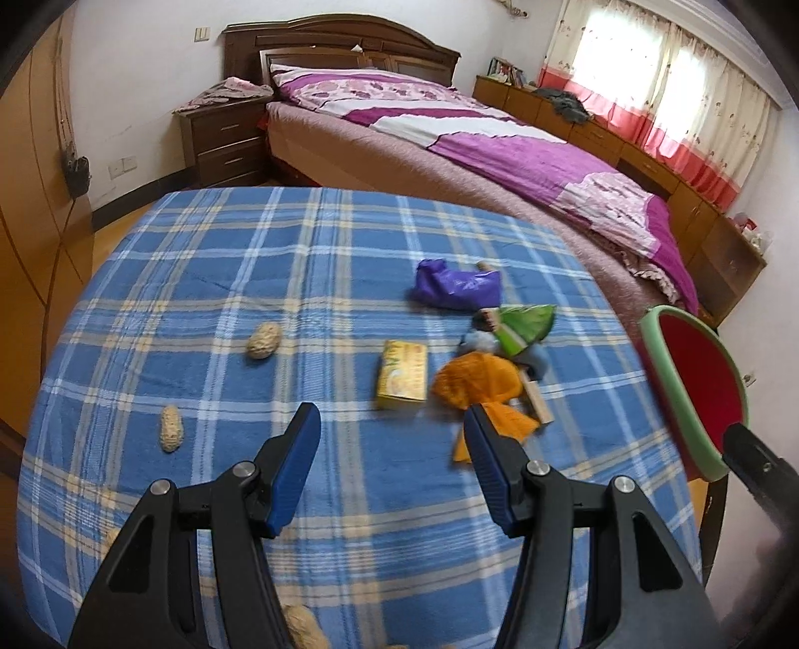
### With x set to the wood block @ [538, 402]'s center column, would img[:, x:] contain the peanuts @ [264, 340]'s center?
No.

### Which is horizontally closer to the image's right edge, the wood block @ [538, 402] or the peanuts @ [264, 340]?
The wood block.

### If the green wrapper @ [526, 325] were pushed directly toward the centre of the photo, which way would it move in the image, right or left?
Left.

